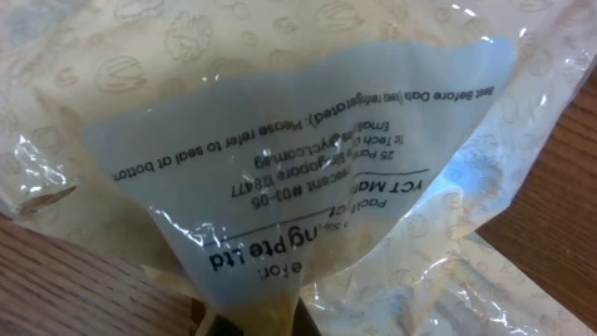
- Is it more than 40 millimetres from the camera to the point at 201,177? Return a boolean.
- True
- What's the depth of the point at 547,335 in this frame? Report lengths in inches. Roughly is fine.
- 8 inches.
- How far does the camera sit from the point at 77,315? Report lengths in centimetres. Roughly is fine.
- 17 centimetres.
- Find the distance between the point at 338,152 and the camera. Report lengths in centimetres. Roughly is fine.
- 11 centimetres.
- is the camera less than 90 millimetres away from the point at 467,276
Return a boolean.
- False
